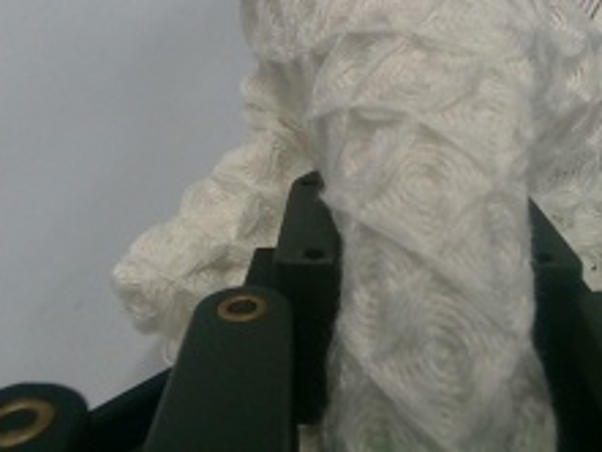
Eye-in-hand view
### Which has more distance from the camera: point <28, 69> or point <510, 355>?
That's point <28, 69>.

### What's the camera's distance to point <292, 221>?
Looks like 0.088 meters.

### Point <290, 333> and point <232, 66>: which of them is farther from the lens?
My answer is point <232, 66>.

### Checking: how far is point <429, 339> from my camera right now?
0.069 meters.

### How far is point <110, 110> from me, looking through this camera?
0.145 meters.

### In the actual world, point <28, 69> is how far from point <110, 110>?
They're about 0.023 meters apart.

